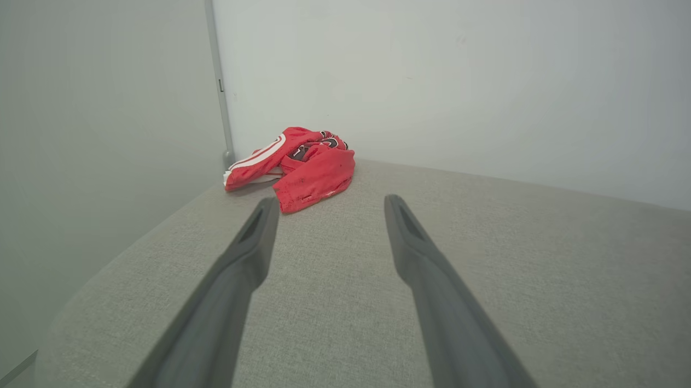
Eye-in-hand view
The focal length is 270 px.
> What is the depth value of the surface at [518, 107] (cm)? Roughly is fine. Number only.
63
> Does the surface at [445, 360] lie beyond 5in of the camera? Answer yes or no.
no
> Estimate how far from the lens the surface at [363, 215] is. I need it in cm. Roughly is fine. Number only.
37
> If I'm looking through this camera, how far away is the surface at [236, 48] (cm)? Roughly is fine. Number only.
74
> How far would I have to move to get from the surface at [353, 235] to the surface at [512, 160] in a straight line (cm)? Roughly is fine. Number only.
57
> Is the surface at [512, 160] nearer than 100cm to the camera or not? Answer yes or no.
yes
